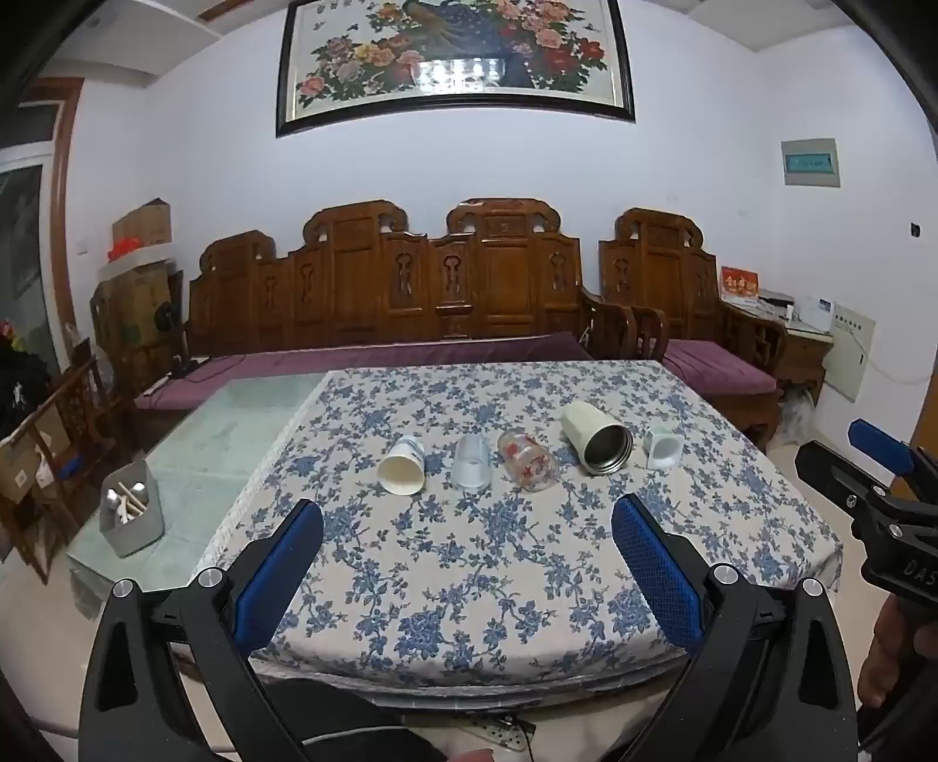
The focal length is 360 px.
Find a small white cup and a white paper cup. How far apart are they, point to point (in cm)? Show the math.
Small white cup: at (662, 445), depth ≈ 53.7 cm
White paper cup: at (402, 466), depth ≈ 51.1 cm
Offset across the image ≈ 42.1 cm
Depth offset = 53.7 - 51.1 = 2.6 cm
Total distance = sqrt(offset across the image^2 + depth offset^2) = sqrt(42.1^2 + 2.6^2) = 42.2 cm
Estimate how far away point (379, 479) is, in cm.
51.7
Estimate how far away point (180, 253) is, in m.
1.507
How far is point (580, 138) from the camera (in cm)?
133.5
